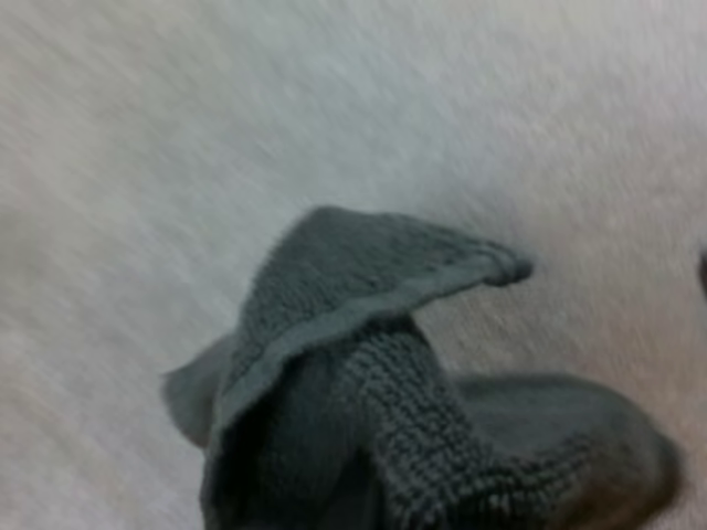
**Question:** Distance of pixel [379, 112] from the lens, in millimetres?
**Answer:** 425 millimetres.

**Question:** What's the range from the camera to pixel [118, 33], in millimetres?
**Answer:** 444 millimetres.

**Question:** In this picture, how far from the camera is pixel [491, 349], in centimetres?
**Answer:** 39.8 centimetres.

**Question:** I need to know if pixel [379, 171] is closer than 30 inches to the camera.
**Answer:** Yep.

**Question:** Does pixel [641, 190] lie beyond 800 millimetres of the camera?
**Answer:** Nope.

